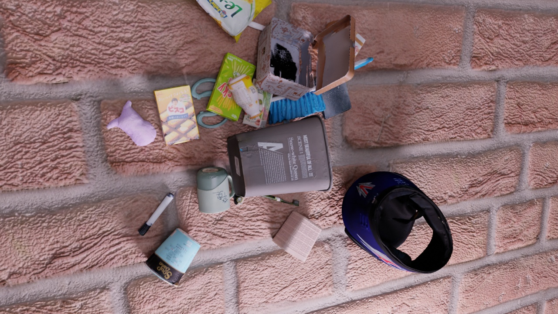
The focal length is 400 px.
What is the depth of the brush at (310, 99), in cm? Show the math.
Edges: (269, 109), (372, 60)
Real span across the view ≈ 30.9 cm
Apparent span = √((372 − 269)² + (109 − 60)²) = 114 px
Depth = focal length × real span / apparent span = 400 × 30.9 / 114 = 108.4 cm
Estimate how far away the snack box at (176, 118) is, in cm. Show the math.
Edges: (171, 87), (181, 143)
Real span across the view ≈ 14.1 cm
Apparent span = √((181 − 171)² + (143 − 87)²) = 57 px
Depth = focal length × real span / apparent span = 400 × 14.1 / 57 = 98.9 cm
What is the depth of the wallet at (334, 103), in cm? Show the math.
Edges: (322, 113), (350, 102)
Real span across the view ≈ 8.8 cm
Apparent span = √((350 − 322)² + (113 − 102)²) = 30 px
Depth = focal length × real span / apparent span = 400 × 8.8 / 30 = 117.3 cm
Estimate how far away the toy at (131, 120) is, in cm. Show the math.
Edges: (121, 112), (154, 140)
Real span across the view ≈ 10.5 cm
Apparent span = √((154 − 121)² + (140 − 112)²) = 43 px
Depth = focal length × real span / apparent span = 400 × 10.5 / 43 = 97.7 cm
